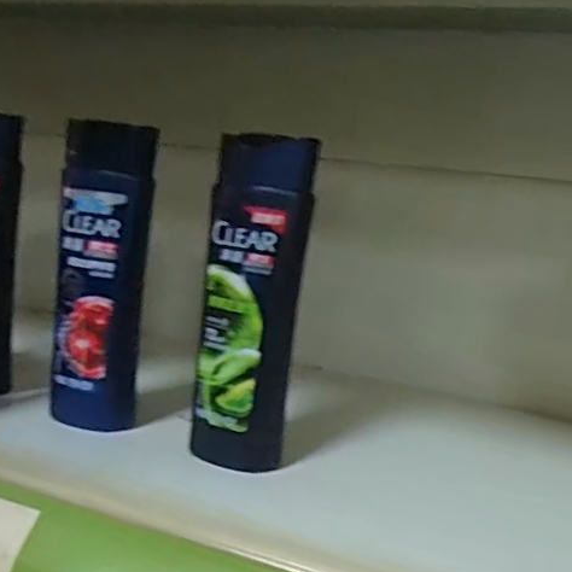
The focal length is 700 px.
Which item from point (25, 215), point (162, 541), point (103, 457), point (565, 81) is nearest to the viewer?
point (162, 541)

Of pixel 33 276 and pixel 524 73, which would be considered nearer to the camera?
pixel 33 276

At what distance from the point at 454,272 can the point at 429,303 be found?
0.04m

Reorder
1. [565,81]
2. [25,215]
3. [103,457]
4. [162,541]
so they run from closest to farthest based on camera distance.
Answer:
[162,541] → [103,457] → [25,215] → [565,81]

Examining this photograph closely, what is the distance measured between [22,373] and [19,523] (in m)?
0.17

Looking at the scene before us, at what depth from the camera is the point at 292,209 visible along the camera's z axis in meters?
0.35

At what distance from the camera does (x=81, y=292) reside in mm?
388

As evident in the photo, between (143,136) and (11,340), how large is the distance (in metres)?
0.16

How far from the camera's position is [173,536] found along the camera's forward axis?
332mm

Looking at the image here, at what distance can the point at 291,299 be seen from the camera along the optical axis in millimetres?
365

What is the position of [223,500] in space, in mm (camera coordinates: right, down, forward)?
(-33, 113, 365)

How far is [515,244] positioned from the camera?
618mm

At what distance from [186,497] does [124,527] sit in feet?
0.14

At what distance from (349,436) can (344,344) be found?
0.17m

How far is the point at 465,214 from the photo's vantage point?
2.053 ft

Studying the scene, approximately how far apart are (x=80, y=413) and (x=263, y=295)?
0.13 m

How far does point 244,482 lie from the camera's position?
379mm

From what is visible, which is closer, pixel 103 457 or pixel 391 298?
pixel 103 457

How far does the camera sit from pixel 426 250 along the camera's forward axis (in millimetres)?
620

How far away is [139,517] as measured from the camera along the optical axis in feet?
1.09

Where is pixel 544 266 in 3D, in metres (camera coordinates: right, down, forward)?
(0.219, -0.016, 0.608)

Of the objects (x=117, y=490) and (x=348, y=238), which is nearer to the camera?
(x=117, y=490)

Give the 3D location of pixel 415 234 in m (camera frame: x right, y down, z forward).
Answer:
(0.113, -0.044, 0.619)
